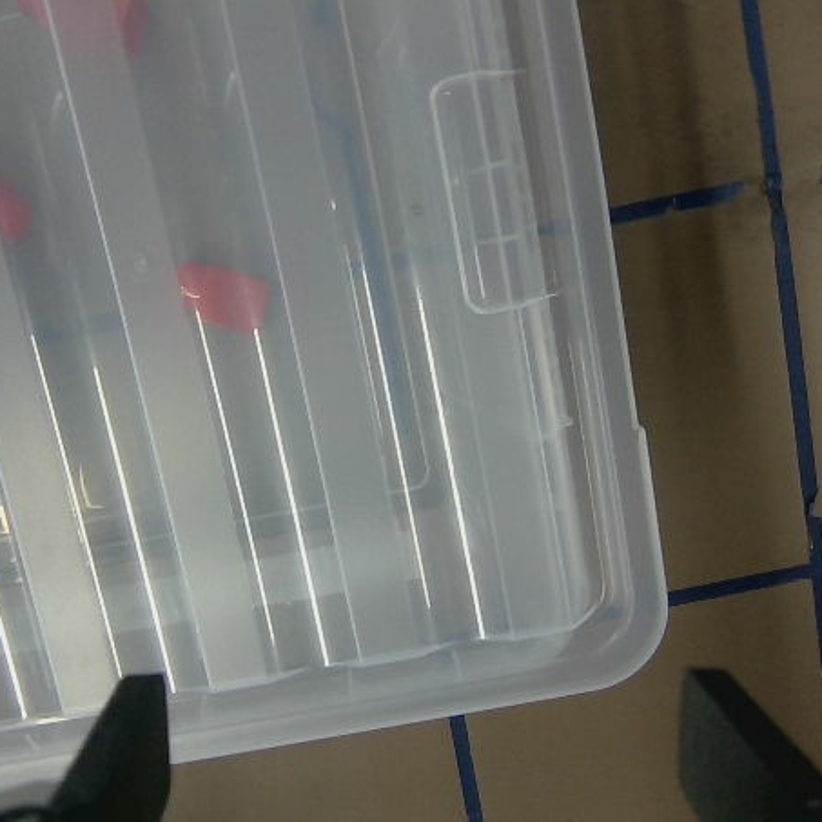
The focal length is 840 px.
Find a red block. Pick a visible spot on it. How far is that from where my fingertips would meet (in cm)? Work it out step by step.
Where the fingertips would meet: pixel (419, 696), depth: about 16.0 cm
Red block: pixel (229, 300), depth: about 42.5 cm
Forward = object depth - fingertip depth = 42.5 - 16.0 = 26.5 cm
Right of the fingertips: about -7.8 cm
Down from the fingertips: about -10.1 cm
Distance = sqrt(forward^2 + right^2 + down^2) = sqrt(26.5^2 + (-7.8)^2 + (-10.1)^2) = 29.4 cm
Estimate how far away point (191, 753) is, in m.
0.364
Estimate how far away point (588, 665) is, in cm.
33.7
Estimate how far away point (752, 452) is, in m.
0.508
